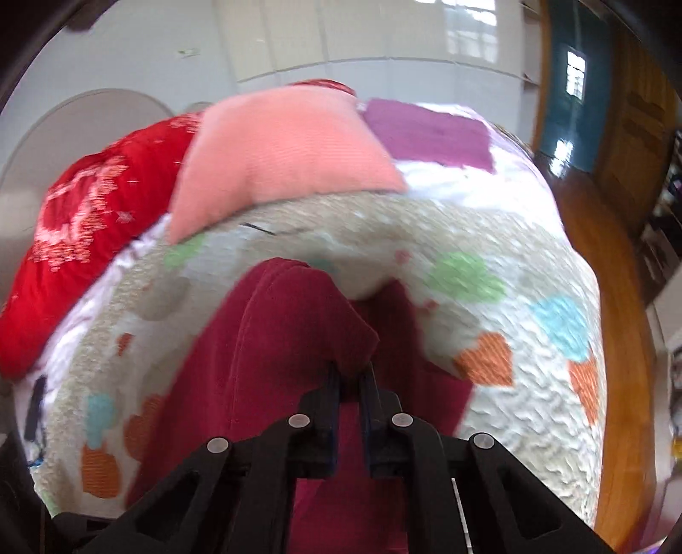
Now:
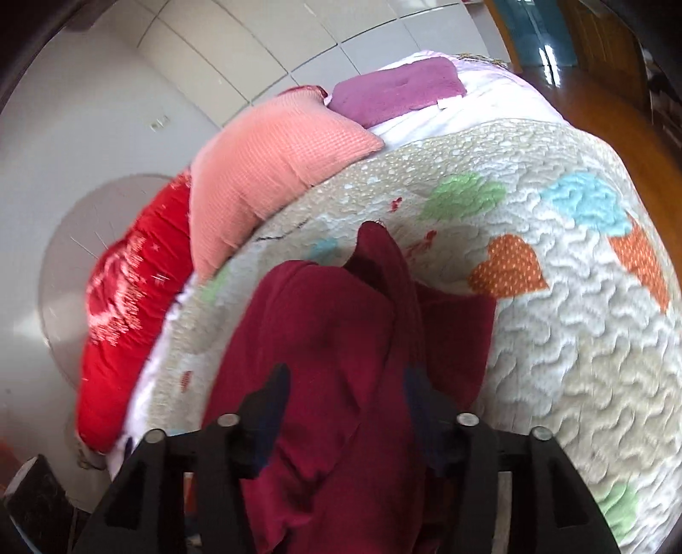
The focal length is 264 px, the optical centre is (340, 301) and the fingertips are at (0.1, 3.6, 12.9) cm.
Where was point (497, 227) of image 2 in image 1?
[489, 322]
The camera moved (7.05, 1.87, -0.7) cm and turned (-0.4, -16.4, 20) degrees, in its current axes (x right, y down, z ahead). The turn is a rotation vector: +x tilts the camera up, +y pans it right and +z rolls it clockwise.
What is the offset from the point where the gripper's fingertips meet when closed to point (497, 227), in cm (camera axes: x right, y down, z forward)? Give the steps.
In image 1: (489, 322)
Lens distortion: significant, but it mostly cancels in the depth
Corrected for the turn = (489, 322) rotated by (0.4, 16.4, -20) degrees = (608, 245)
Disparity in x = 608 - 497 = 111 px
Pixels from centre = 608 - 340 = 268 px
Depth = (focal length * move right - pixels from centre * move ahead) / disparity = (264 * 7.05 - 268 * (-0.7)) / 111 = (1861.2 - (-187.6)) / 111 = 2048.8 / 111 = 18.5 cm
Right of the camera: about 13.0 cm
Down from the camera: about -6.1 cm
Offset = (right, down, depth) - fingertips = (13.0, -6.1, 18.5) - (0.1, 3.6, 12.9) = (12.9, -9.7, 5.6) cm
Between the fingers? no
